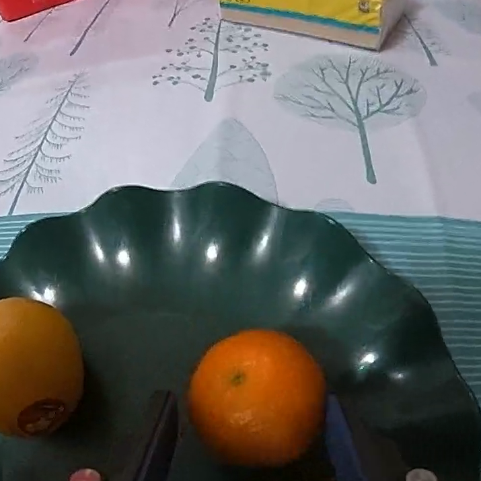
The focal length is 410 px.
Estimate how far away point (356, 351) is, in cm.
14.8
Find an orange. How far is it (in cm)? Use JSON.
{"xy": [255, 396], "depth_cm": 10.6}
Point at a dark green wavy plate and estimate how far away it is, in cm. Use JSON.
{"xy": [154, 275], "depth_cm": 17.3}
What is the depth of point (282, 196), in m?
0.20
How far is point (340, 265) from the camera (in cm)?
15.4
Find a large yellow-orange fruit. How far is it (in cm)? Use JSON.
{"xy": [19, 366], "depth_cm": 12.1}
